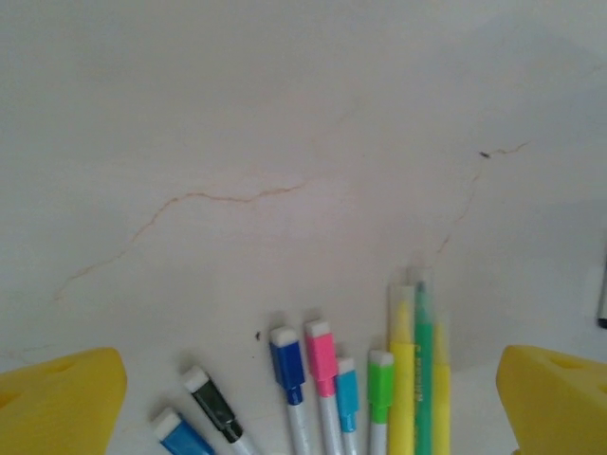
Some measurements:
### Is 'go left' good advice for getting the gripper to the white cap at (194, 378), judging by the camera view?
yes

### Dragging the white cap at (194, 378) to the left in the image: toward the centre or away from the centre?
away from the centre

